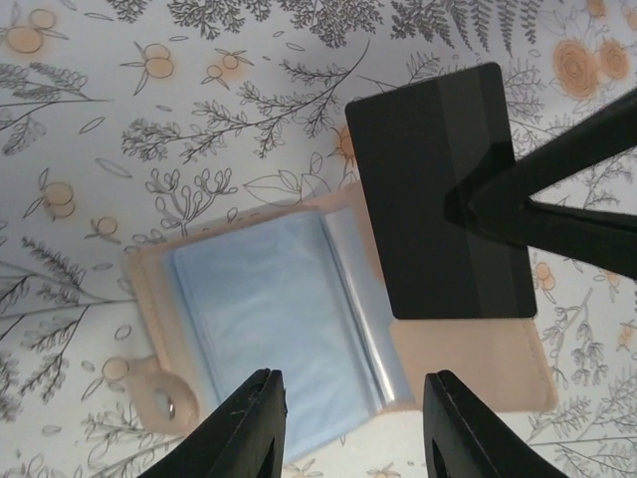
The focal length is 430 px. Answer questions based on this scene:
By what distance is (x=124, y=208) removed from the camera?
17.6 cm

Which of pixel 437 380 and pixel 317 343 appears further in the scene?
pixel 317 343

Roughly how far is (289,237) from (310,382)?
6.2 centimetres

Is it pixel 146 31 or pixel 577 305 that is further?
pixel 577 305

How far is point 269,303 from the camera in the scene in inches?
7.43

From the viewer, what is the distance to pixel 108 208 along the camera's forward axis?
0.174 m

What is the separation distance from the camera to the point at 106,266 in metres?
0.171

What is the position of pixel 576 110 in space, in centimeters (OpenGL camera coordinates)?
(16.7, 8.3, -26.6)

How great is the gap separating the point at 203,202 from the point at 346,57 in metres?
0.103

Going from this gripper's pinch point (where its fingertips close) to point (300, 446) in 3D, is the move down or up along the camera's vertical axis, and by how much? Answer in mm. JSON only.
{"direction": "down", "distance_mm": 52}

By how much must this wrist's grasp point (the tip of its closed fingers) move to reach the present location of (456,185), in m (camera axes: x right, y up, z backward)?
(0.038, 0.052, -0.046)

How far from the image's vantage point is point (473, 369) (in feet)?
0.546

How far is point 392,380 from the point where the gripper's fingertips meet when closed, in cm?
10.8

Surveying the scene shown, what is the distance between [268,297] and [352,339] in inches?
1.65

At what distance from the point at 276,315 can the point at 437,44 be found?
0.561 feet

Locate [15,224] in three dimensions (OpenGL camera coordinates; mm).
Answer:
(-110, 5, -163)

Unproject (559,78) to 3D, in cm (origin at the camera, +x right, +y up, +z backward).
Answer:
(15.5, 10.3, -26.4)

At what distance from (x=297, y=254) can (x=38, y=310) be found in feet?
0.326

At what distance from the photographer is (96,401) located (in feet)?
0.543

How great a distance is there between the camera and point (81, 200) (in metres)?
0.171

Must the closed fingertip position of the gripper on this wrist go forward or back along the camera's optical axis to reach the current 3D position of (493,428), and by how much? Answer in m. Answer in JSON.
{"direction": "back", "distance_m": 0.031}

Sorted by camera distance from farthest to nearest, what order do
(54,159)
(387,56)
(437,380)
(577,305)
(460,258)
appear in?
(577,305)
(387,56)
(54,159)
(460,258)
(437,380)

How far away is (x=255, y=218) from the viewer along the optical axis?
0.192 meters

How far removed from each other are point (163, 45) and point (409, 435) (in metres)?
0.209

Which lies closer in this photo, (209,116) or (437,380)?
(437,380)

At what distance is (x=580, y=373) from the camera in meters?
0.244

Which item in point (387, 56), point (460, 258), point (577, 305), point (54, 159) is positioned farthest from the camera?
point (577, 305)
